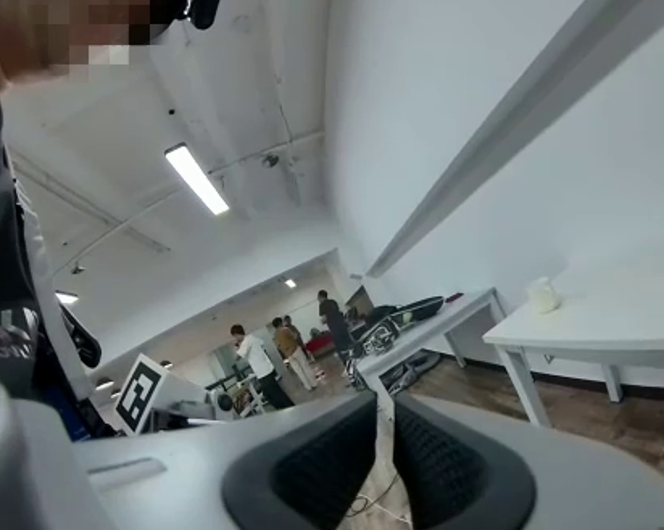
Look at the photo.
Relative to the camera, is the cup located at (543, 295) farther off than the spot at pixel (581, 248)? No.
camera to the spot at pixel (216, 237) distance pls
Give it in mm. About 3986 mm.
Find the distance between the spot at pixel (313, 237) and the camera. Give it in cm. About 401.5 cm.
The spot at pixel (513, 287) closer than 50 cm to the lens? No.
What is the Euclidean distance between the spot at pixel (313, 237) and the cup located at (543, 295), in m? About 3.642 m.
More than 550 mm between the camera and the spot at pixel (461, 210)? Yes.
